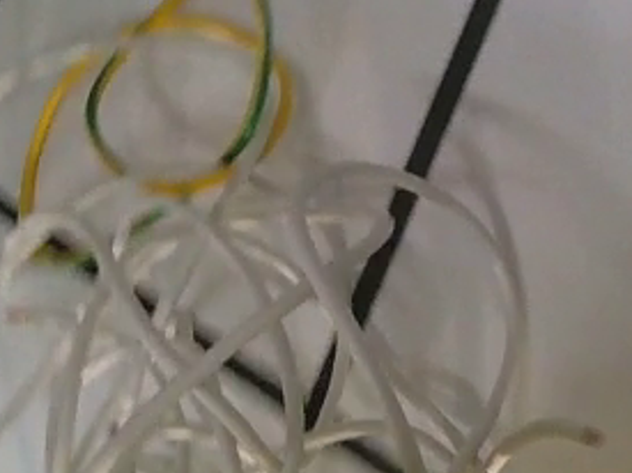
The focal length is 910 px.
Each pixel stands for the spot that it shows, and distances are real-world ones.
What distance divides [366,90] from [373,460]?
48 millimetres

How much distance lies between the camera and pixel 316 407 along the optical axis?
121 mm

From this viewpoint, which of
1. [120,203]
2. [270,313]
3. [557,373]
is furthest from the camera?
[120,203]

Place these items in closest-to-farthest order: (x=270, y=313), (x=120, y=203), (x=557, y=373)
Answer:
1. (x=557, y=373)
2. (x=270, y=313)
3. (x=120, y=203)

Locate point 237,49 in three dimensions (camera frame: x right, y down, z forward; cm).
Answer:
(-1.2, -2.8, 13.7)

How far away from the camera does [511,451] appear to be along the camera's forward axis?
105mm

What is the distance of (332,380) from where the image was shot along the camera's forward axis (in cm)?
12.0

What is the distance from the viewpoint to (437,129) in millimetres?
115

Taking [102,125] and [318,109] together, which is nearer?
[318,109]

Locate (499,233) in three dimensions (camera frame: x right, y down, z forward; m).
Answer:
(0.022, 0.000, 0.109)

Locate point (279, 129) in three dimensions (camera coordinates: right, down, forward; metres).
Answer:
(-0.005, -0.015, 0.130)

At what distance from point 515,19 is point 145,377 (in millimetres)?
75

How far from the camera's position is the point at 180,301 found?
138 mm

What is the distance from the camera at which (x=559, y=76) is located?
0.106 m

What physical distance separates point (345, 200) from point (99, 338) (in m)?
0.049

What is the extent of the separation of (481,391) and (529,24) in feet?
0.148

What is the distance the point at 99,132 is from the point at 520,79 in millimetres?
74

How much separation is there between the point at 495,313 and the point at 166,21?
2.89 inches

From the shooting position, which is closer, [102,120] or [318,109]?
[318,109]

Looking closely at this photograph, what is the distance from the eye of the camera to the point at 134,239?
143 mm

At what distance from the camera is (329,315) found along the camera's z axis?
0.119m

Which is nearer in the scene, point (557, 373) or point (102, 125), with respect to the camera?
point (557, 373)

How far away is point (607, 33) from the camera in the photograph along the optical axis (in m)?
0.103
